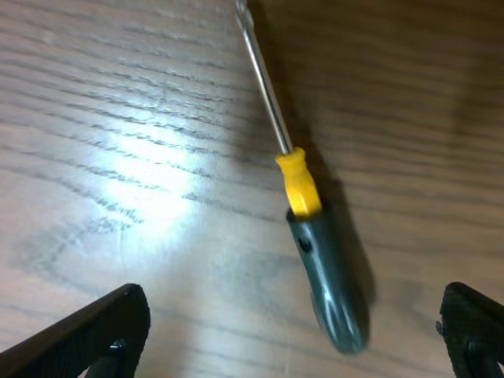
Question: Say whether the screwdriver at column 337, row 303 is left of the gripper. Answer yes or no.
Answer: No

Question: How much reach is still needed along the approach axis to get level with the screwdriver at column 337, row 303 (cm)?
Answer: 3.6 cm

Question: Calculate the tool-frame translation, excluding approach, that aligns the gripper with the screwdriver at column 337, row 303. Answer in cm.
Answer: 2.0 cm to the right, 3.1 cm down

